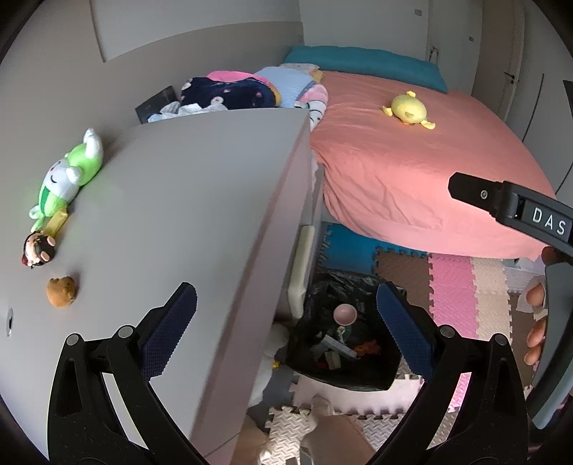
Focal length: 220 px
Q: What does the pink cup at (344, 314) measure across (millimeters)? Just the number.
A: 87
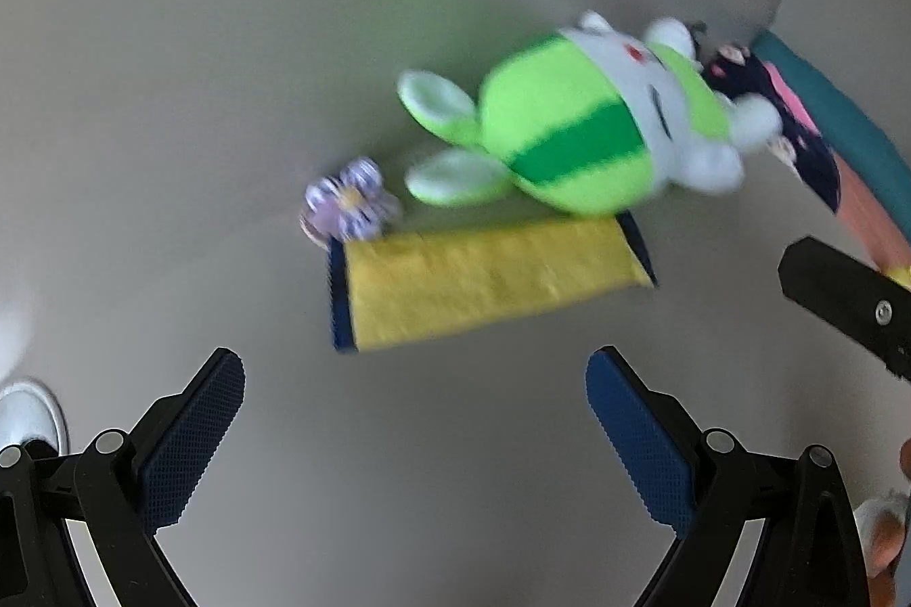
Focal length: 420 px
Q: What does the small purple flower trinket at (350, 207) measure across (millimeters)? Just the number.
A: 41
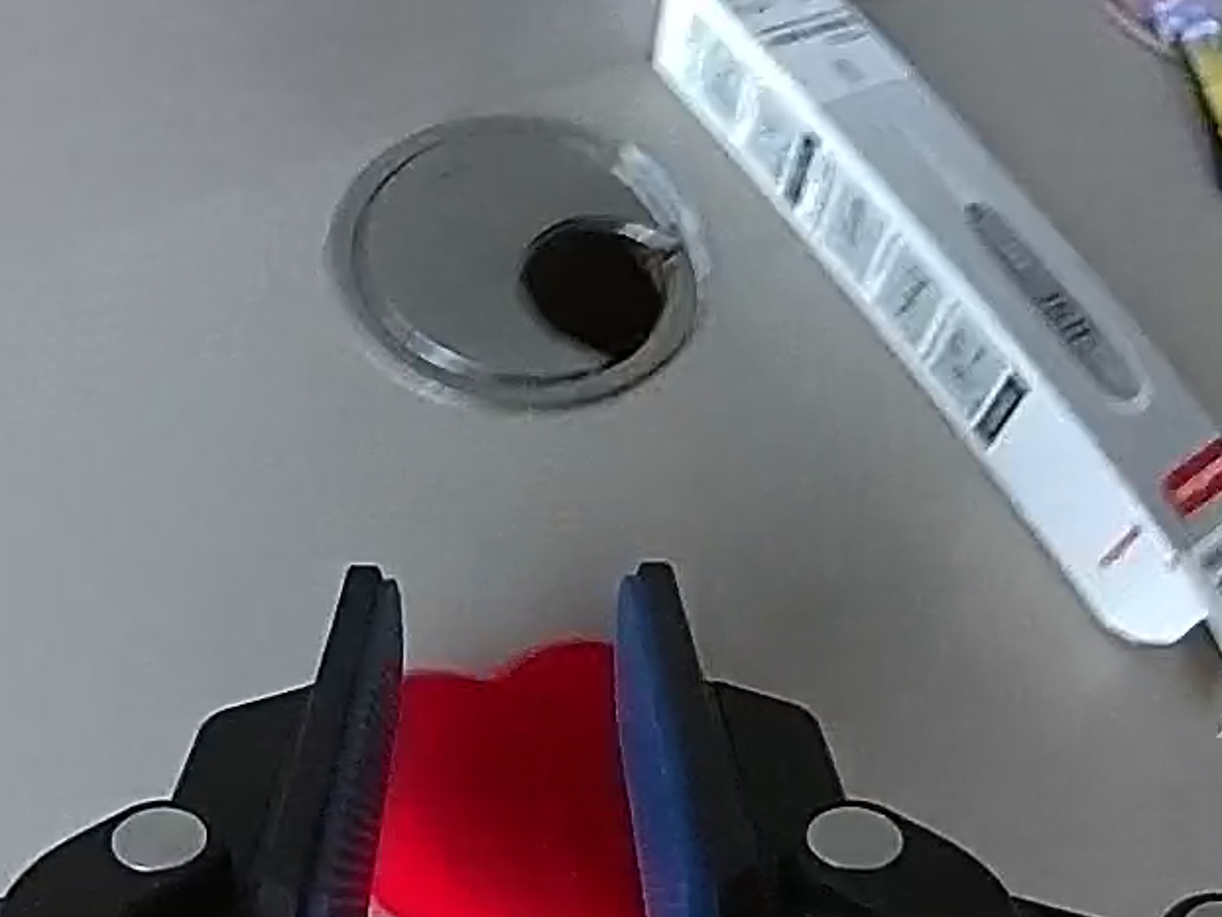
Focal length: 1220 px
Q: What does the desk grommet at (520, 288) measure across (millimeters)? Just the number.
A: 62
